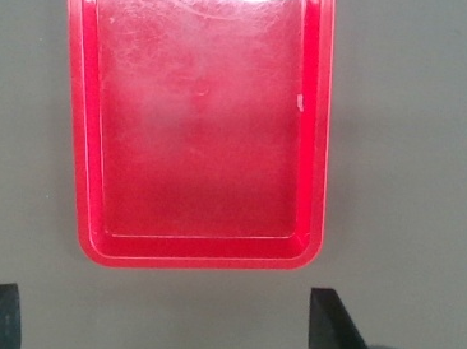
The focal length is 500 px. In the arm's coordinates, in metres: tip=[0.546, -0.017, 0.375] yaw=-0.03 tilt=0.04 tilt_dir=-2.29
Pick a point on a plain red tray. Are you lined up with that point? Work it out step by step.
Plain red tray: at (203, 47)
Going straight down, the gripper lands at: (198, 121)
Offset right in the picture ~ 0.006 m
Offset up in the picture ~ 0.080 m
Picture right, in the arm's axes = (cos(yaw), sin(yaw)) = (cos(-0.03), sin(-0.03)) = (1.000, -0.030)
Picture up, in the arm's axes = (-sin(yaw), cos(yaw)) = (0.030, 1.000)
Move = offset right * picture right + offset up * picture up = 0.006 * (1.000, -0.030) + 0.080 * (0.030, 1.000) = (0.008, 0.080) m
Goal = tip + move = (0.546, -0.017) + (0.008, 0.080) = (0.554, 0.063) m
Length of the move = sqrt(0.008**2 + 0.080**2) = 0.080 m
Lined up (within 0.02 m)? 0.080 >= 0.02, so no
